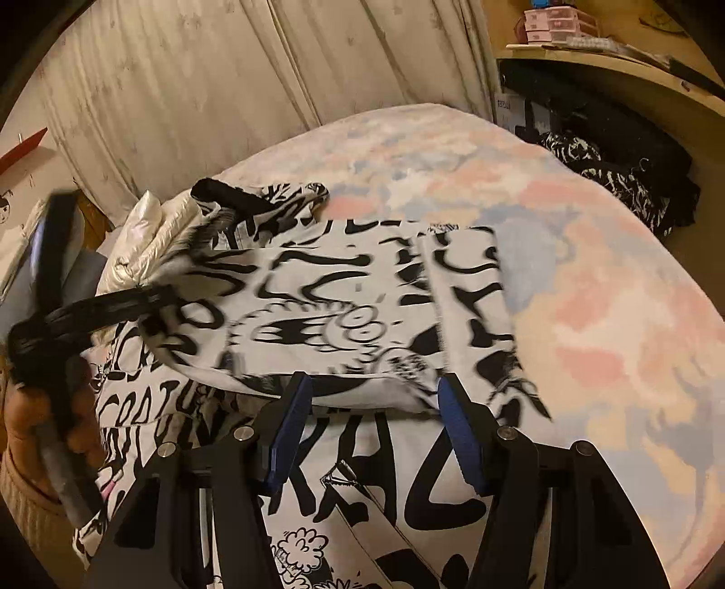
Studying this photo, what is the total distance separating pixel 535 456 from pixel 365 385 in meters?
0.111

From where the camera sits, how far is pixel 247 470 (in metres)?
0.060

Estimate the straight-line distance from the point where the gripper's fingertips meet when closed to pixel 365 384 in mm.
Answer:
33

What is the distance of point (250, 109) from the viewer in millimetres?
1089

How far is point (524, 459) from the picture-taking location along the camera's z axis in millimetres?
61

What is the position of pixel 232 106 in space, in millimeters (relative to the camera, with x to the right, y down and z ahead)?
(-720, -1024, 1054)

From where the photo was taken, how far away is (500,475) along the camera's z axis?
61 mm

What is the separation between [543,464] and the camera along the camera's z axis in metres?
0.061

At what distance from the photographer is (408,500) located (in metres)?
0.132

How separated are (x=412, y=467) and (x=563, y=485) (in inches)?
4.30

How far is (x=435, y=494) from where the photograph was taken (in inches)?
5.15

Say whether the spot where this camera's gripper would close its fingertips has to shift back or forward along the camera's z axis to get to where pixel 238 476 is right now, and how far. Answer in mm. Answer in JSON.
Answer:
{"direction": "back", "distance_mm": 74}

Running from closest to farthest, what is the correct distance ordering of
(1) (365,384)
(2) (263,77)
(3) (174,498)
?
(3) (174,498)
(1) (365,384)
(2) (263,77)

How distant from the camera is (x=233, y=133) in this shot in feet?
3.821

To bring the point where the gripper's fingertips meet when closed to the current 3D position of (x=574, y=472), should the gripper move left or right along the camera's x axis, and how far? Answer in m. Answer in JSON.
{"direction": "right", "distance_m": 0.058}

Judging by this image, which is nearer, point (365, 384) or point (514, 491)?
point (514, 491)

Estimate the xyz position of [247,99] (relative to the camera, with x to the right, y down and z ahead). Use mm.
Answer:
(-630, -1038, 1046)

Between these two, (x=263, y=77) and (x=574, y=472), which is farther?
(x=263, y=77)

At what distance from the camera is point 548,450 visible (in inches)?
2.61

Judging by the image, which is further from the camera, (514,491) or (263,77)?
(263,77)

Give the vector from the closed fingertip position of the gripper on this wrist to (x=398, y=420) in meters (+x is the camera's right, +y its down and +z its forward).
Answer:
(0.018, 0.042, 0.041)

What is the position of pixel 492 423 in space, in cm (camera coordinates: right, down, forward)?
(4.1, 4.0, 7.9)

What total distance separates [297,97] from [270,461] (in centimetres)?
151.1

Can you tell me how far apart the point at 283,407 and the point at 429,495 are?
0.110 meters

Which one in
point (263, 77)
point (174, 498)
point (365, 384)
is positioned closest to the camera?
point (174, 498)

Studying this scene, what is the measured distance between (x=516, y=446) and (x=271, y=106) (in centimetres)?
156.1

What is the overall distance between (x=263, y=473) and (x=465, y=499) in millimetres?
123
